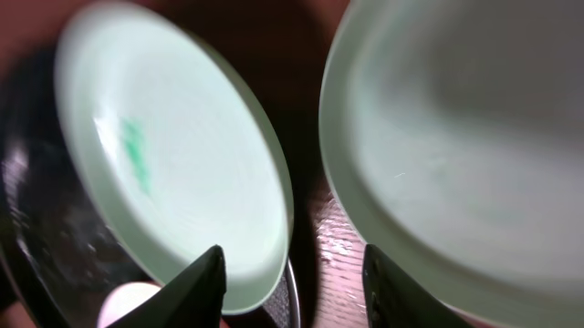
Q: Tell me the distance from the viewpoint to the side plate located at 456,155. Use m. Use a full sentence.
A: The distance from the camera to the side plate located at 456,155 comes out to 0.147 m.
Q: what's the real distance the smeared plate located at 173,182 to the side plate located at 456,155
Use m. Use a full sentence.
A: The actual distance between the smeared plate located at 173,182 and the side plate located at 456,155 is close to 0.190 m.
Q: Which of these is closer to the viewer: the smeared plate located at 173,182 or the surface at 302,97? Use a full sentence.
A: Comparing the smeared plate located at 173,182 and the surface at 302,97, the smaller distance from the camera belongs to the surface at 302,97.
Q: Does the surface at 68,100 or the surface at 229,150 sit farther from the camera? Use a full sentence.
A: Of the surface at 68,100 and the surface at 229,150, the camera is farther from the surface at 68,100.
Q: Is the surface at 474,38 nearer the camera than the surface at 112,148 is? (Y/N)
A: Y
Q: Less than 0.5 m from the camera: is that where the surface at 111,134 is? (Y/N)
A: Y
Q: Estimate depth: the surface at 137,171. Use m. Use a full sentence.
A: Seen from the camera, the surface at 137,171 lies at a depth of 0.239 m.
